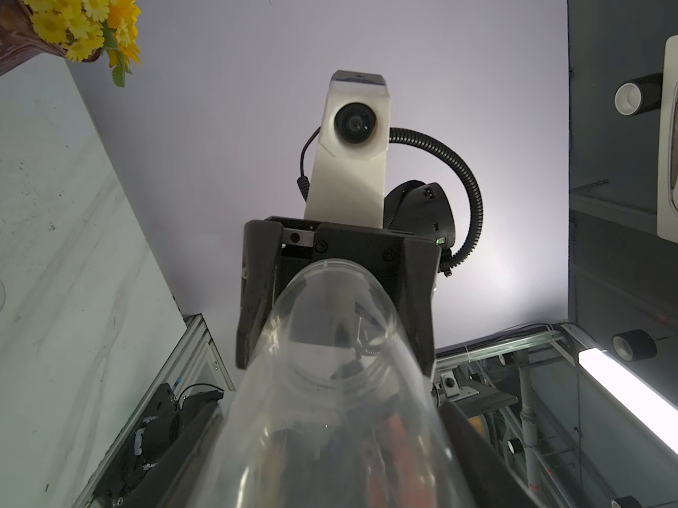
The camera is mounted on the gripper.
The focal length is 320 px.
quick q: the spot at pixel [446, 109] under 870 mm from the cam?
yes
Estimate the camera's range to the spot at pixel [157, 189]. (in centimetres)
approximately 69.6 cm
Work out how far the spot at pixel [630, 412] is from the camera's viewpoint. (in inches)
approximately 24.7 in
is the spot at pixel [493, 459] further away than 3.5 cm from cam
yes
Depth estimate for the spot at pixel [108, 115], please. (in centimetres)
approximately 63.6 cm
